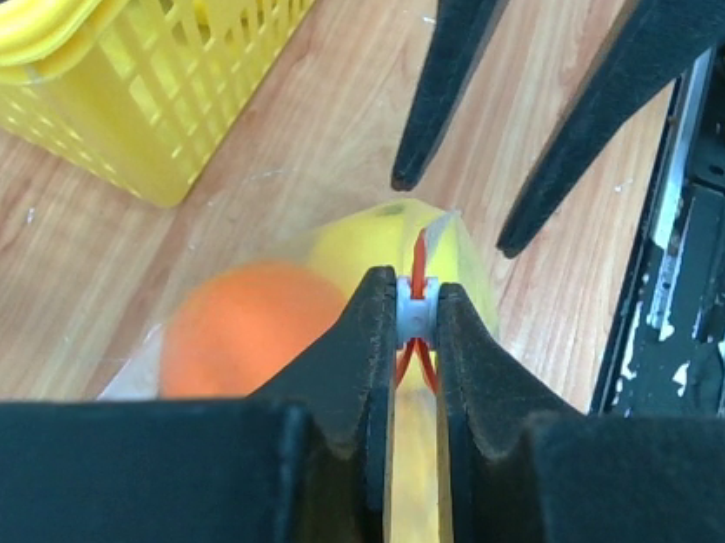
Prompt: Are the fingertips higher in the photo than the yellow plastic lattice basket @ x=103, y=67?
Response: Nope.

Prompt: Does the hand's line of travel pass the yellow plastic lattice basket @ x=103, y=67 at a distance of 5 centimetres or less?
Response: Nope

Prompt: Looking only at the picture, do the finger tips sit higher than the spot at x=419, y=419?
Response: Yep.

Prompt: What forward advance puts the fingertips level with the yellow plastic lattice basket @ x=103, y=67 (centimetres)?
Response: The yellow plastic lattice basket @ x=103, y=67: 10.5 centimetres.

